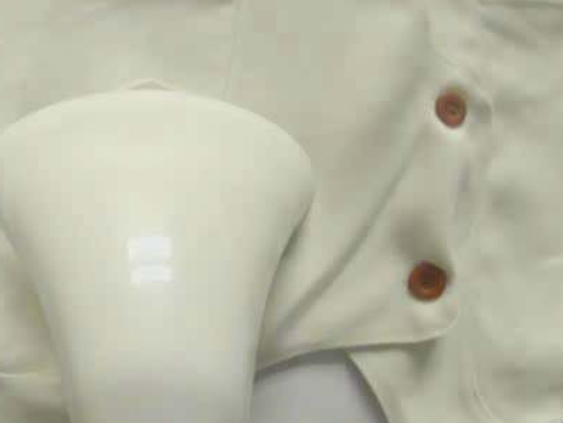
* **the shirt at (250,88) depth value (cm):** 16.0
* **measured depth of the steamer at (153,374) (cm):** 9.2
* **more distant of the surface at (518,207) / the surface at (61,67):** surface at (518,207)
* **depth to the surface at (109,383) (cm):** 9.0
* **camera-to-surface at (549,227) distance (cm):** 18.8
